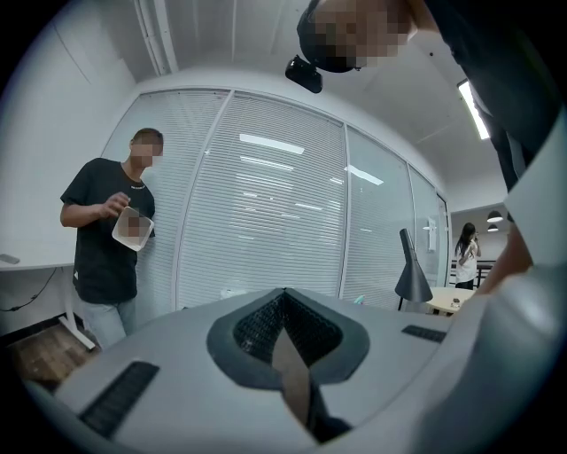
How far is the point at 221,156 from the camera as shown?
0.761 metres

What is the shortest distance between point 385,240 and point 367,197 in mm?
415

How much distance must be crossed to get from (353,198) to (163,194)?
1304 millimetres

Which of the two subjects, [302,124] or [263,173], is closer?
[263,173]

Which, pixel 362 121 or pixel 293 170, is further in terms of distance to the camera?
pixel 362 121

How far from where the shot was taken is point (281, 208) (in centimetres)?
81.3

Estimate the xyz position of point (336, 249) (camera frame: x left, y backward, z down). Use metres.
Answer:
(-0.362, -0.868, 0.170)

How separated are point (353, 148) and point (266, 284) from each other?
1.289m

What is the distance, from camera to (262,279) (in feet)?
2.449

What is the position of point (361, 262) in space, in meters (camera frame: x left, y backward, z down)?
(-0.590, -0.897, 0.280)

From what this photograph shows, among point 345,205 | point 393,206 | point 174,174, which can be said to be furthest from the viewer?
point 393,206

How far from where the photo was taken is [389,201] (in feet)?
3.451

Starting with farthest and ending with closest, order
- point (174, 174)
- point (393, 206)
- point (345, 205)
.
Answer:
point (393, 206) → point (345, 205) → point (174, 174)

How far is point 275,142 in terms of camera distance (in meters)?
0.852

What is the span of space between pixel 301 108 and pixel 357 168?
71.9 centimetres

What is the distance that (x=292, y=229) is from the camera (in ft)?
2.677

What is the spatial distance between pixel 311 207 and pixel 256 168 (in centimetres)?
43.4

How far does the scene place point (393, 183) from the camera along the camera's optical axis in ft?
3.634

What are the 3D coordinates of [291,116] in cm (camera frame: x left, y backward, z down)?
(-6.4, -91.0, -88.0)

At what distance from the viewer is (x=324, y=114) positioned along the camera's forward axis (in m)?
0.977

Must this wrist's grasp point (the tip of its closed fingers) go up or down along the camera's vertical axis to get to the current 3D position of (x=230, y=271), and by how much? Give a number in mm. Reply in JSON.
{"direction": "down", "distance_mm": 217}

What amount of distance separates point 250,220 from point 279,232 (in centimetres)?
18.8

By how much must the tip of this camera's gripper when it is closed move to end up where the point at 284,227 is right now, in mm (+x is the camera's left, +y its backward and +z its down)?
(-2, -696, -37)

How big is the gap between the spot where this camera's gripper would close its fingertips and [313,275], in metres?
0.778

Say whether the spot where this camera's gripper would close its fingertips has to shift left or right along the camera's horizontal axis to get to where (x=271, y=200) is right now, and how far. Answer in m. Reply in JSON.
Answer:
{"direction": "left", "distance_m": 0.079}

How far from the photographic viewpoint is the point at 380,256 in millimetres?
952

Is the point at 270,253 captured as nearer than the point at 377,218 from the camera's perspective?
Yes
